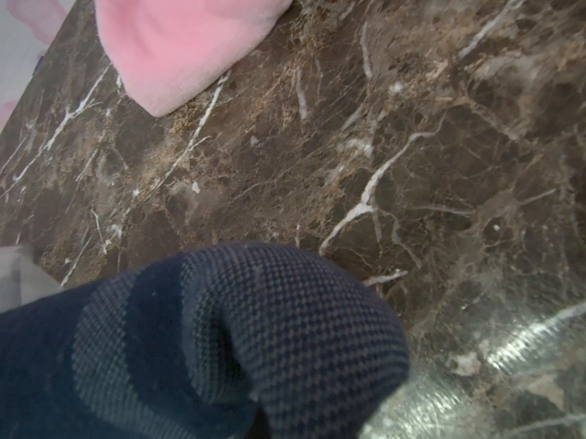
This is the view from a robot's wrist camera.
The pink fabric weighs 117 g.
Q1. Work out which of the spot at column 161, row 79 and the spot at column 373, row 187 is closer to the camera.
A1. spot at column 373, row 187

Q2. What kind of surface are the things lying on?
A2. Brown marble-look surface with white veins

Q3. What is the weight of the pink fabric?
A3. 117 g

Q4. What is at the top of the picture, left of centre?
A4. It is a piece of soft, pink, plush fabric.

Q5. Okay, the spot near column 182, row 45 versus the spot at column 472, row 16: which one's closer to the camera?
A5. spot at column 472, row 16

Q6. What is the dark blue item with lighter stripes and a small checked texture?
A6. A piece of knitted fabric

